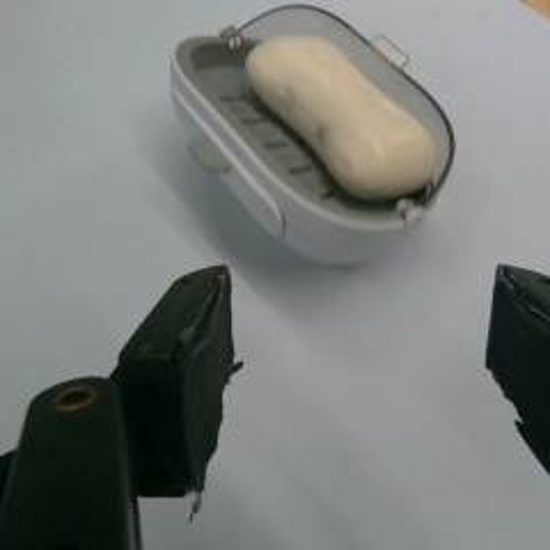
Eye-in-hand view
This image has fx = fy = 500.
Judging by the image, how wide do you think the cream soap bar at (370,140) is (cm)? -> approx. 3.6 cm
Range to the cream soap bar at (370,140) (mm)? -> approx. 189 mm
